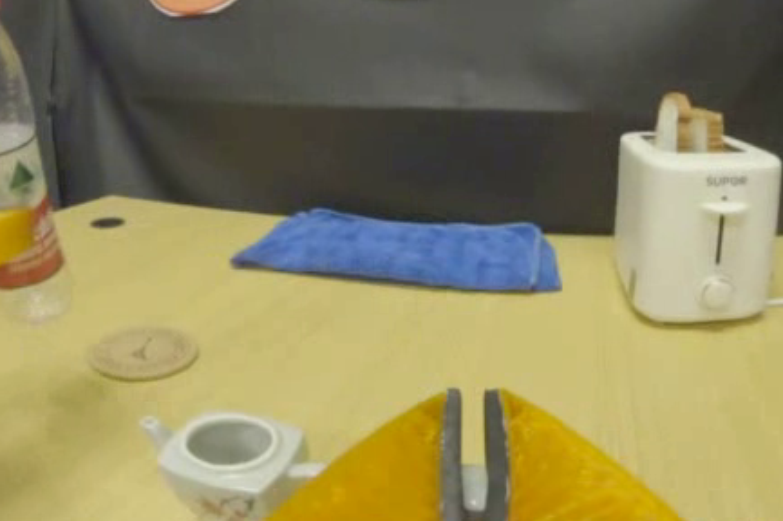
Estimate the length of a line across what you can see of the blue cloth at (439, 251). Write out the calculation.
Physical size ≈ 35.8 cm
Edge pixels: (260, 239), (556, 260)
Size in the image = sqrt((556 - 260)^2 + (260 - 239)^2) = 297 px
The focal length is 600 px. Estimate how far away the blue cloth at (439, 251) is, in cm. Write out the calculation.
Depth = focal length * physical size / size in the image = 600 * 35.8 / 297 = 72.3 cm
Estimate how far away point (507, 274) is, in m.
0.62
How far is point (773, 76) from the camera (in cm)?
64.2
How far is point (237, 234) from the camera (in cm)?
80.0
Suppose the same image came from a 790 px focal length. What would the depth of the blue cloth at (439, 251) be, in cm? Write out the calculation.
Depth = focal length * physical size / size in the image = 790 * 35.8 / 297 = 95.2 cm
